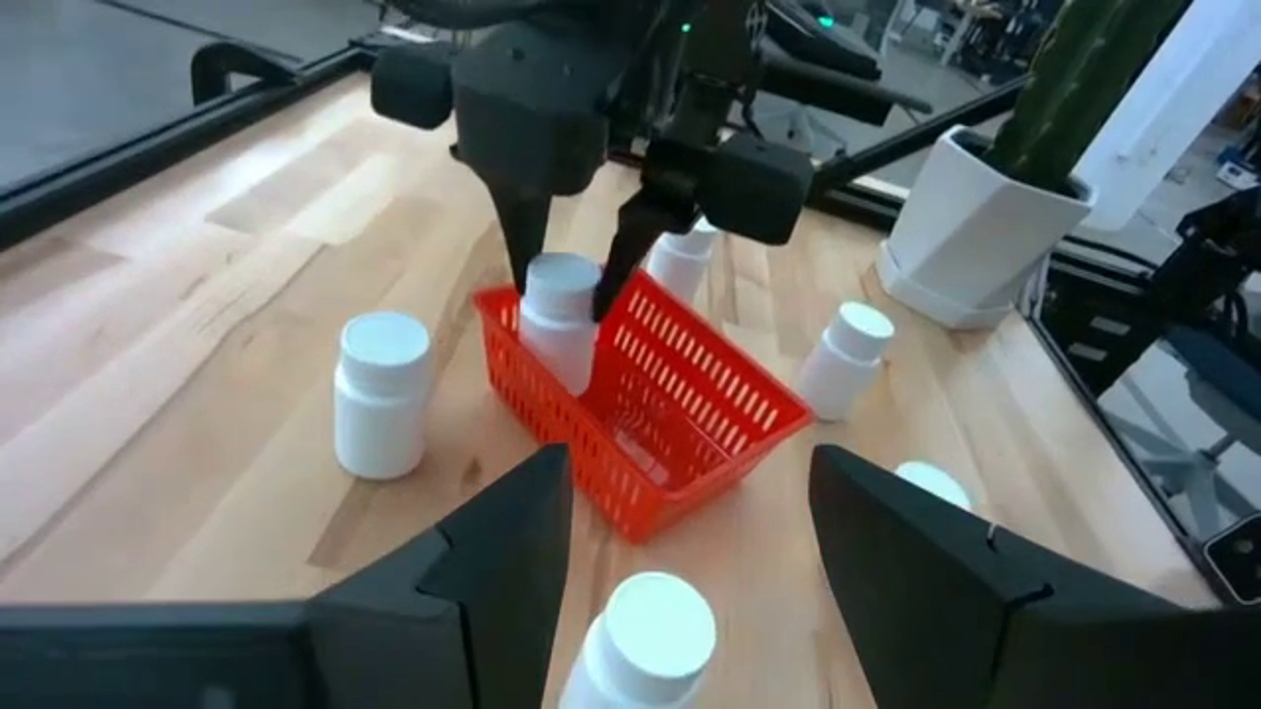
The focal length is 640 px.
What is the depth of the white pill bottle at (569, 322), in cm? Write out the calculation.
Actual span ≈ 3.6 cm
Edge pixels: (521, 318), (595, 325)
Span in the image = √((595 - 521)² + (325 - 318)²) = 74 px
Depth = focal length × actual span / span in the image = 640 × 3.6 / 74 = 31.1 cm
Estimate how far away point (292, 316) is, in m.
0.360
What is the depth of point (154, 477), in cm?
26.4
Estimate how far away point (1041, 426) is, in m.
0.483
